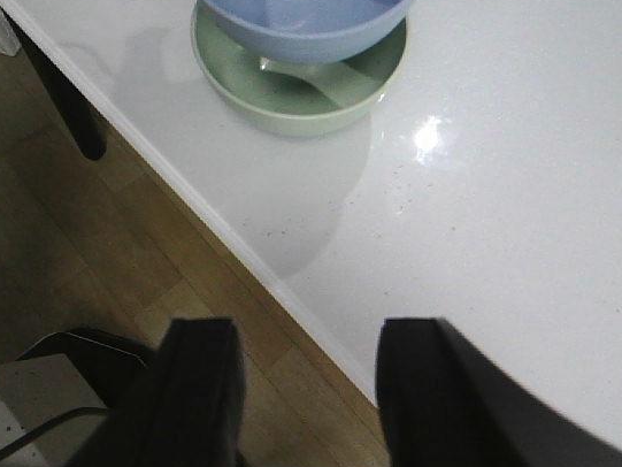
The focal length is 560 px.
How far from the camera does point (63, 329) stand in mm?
1095

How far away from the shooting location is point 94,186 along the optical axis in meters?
1.205

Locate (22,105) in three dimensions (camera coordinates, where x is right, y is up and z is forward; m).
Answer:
(-0.657, 0.292, 1.270)

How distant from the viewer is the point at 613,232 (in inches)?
14.46

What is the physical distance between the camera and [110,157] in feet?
4.041

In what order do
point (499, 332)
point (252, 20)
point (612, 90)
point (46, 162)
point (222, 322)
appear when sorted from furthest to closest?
point (46, 162), point (612, 90), point (252, 20), point (499, 332), point (222, 322)

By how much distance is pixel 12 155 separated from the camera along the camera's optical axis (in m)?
1.223

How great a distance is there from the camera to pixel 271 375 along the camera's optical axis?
3.543 feet

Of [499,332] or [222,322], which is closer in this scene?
[222,322]

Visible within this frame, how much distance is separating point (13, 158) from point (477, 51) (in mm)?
1116

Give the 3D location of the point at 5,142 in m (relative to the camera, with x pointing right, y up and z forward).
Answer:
(-0.675, 0.202, 1.235)

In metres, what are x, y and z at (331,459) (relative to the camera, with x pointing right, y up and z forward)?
(0.036, -0.402, 1.035)

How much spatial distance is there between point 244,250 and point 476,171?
162 millimetres

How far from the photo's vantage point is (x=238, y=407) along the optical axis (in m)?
0.105

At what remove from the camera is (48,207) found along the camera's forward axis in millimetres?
1185

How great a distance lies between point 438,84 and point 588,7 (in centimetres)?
14.3

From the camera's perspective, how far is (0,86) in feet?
4.212

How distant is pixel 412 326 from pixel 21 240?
1216mm

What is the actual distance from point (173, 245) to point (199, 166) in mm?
824

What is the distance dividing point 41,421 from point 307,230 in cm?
53.4

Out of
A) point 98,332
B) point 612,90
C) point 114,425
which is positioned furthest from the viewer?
point 98,332

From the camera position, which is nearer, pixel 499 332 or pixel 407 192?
pixel 499 332

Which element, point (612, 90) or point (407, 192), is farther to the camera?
point (612, 90)
